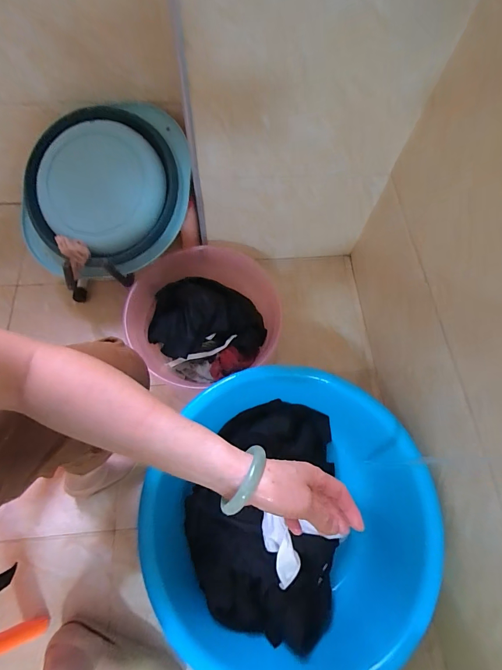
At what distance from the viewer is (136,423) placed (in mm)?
305

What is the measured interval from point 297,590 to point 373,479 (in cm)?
25.9

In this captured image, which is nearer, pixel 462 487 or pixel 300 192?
pixel 462 487

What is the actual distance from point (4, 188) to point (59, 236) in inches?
16.22

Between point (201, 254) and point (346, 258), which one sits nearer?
point (201, 254)

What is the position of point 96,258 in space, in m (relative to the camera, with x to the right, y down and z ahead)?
(-0.325, -0.161, 0.709)

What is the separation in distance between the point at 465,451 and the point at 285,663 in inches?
17.11

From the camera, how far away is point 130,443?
0.308 meters

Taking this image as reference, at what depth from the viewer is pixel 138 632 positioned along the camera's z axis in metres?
0.608

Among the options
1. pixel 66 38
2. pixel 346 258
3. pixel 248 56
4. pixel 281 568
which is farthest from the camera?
pixel 346 258

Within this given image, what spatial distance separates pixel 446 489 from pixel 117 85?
1020 mm

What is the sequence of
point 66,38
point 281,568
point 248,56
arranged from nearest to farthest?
point 248,56
point 281,568
point 66,38

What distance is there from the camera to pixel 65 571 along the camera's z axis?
65.3 centimetres

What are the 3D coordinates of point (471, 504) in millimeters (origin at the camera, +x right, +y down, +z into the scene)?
(349, 268, 534)

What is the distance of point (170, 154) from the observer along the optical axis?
0.716 metres

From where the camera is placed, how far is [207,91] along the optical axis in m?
0.519

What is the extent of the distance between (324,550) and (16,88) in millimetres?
1090

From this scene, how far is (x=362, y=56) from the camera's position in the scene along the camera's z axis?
49.4 centimetres

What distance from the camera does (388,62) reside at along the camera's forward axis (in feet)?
1.683

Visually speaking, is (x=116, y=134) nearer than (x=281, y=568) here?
No

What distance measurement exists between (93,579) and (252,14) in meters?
0.981

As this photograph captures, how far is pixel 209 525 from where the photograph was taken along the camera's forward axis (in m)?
0.639

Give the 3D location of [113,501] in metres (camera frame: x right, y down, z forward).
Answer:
(-0.290, 0.352, 0.711)
